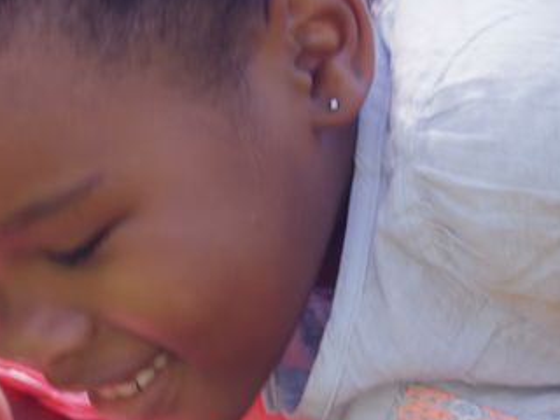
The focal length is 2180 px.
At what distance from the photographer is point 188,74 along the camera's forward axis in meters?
1.90

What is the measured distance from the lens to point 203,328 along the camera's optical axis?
1.95 meters

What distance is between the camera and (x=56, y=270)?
6.32ft

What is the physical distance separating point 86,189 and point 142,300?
11 cm

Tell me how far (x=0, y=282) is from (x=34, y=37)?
0.79ft

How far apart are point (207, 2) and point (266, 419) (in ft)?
1.69

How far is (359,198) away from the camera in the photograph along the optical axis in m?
1.95

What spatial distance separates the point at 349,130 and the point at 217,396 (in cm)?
27

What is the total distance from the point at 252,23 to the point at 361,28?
0.10 meters

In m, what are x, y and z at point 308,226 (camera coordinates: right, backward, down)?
(0.03, -1.98, 0.02)

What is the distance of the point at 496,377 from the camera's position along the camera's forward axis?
200cm

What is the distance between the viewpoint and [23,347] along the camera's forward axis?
1961 mm

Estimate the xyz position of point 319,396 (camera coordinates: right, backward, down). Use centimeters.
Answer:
(4, -202, 17)

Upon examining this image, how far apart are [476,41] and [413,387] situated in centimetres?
34

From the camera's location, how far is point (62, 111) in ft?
6.07

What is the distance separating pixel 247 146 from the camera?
6.31ft

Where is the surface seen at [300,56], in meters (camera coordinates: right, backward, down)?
(0.02, -1.96, -0.14)

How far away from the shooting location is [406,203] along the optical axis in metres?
1.90
